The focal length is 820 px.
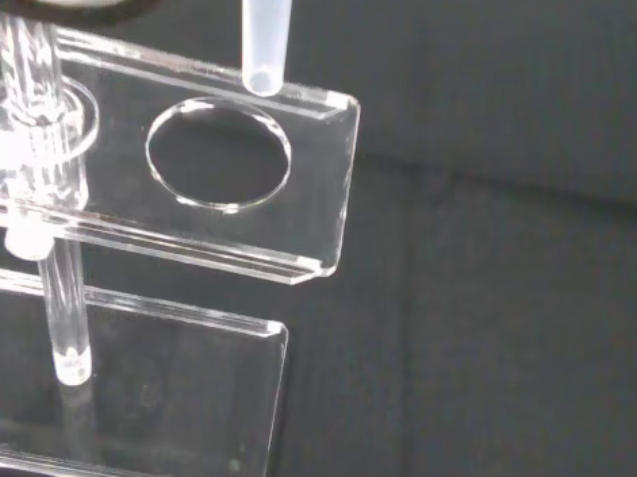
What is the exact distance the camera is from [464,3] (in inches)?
25.09

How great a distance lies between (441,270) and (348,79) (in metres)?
0.160

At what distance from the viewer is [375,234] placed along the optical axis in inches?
19.38

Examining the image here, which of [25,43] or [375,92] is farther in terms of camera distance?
[375,92]

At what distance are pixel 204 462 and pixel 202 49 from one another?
0.933 ft

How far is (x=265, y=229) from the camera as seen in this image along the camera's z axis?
0.815 ft

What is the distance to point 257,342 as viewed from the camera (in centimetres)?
43.5

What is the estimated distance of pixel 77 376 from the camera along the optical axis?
1.298 feet

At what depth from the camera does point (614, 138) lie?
22.87 inches

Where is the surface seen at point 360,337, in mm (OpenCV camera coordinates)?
(23, 54, 450)

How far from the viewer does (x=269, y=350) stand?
17.08 inches

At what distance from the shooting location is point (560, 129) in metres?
0.576

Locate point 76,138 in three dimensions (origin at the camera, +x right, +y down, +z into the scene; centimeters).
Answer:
(-7.4, -3.1, 25.7)

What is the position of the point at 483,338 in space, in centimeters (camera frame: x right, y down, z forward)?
(9.3, 5.7, 46.4)

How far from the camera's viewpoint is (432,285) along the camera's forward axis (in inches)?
18.84

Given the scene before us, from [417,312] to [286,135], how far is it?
0.722 feet

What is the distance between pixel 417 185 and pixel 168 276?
0.169m

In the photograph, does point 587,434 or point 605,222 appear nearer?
point 587,434

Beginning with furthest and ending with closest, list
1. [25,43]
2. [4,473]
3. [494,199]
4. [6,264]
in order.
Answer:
[494,199] → [6,264] → [4,473] → [25,43]

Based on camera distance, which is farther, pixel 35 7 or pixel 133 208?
pixel 133 208

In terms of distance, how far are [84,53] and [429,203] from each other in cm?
28.5

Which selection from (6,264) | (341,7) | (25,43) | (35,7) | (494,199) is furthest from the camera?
(341,7)

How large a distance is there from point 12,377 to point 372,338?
0.183 metres
